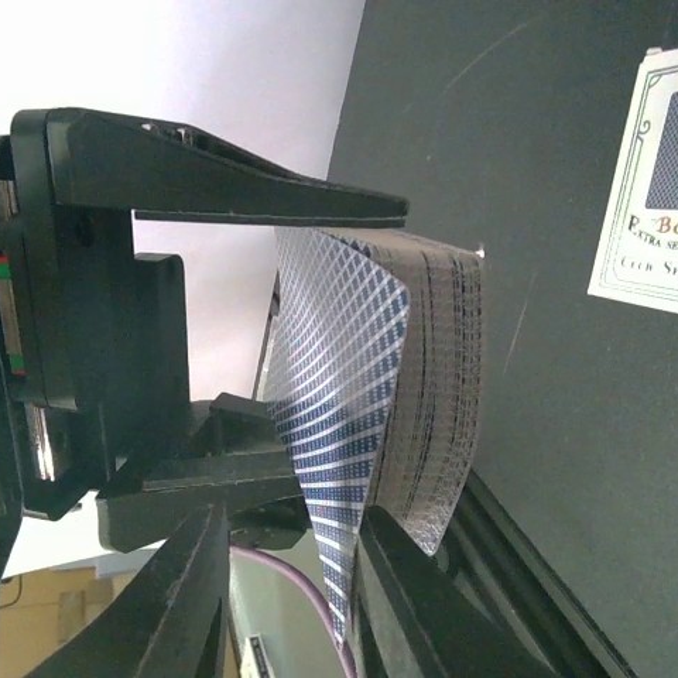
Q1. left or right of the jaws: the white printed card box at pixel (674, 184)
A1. From the hand's current position, the white printed card box at pixel (674, 184) is to the right.

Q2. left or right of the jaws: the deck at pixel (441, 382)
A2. From the hand's current position, the deck at pixel (441, 382) is to the right.

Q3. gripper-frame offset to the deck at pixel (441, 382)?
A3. The fingertips will meet the deck at pixel (441, 382) after a gripper-frame move of 2.7 cm to the right, 2.2 cm up and 1.4 cm forward.

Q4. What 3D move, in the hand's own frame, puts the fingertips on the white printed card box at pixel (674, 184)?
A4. The fingertips will meet the white printed card box at pixel (674, 184) after a gripper-frame move of 13.5 cm to the right, 3.7 cm up and 12.7 cm forward.

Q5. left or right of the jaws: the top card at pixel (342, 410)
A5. From the hand's current position, the top card at pixel (342, 410) is to the right.

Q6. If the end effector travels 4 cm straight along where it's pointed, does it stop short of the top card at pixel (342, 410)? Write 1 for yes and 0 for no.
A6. 0

